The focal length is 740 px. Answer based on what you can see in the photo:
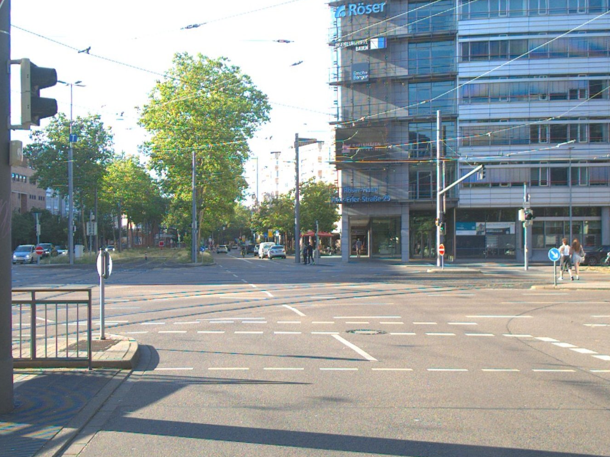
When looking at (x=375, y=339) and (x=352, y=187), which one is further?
(x=352, y=187)

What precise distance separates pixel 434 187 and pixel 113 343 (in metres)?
52.2

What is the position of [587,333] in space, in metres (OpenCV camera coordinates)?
(5.17, 1.83, 13.85)

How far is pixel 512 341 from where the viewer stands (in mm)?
12529

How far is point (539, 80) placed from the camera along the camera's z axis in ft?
197

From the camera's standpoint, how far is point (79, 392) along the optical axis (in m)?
7.67

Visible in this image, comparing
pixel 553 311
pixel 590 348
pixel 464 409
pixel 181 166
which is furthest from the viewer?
pixel 181 166

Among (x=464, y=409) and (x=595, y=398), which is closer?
(x=464, y=409)

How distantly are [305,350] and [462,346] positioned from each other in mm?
2606

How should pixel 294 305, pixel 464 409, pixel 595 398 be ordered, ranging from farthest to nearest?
1. pixel 294 305
2. pixel 595 398
3. pixel 464 409

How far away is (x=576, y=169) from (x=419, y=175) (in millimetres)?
12234

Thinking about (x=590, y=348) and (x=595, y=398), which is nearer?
(x=595, y=398)

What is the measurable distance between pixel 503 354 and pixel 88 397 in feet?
20.4

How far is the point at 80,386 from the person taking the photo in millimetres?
8054

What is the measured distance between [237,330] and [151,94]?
60451 mm

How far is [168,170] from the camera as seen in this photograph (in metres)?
66.2

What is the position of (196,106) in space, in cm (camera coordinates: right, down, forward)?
(-1025, -1094, 6957)

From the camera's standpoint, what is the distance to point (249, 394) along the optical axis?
7720 mm

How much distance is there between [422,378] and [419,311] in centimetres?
890

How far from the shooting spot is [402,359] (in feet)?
34.2

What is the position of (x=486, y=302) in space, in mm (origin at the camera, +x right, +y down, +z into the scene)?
(4798, 1880, 19924)

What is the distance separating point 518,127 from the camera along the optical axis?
198 feet

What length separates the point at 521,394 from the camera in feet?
26.3
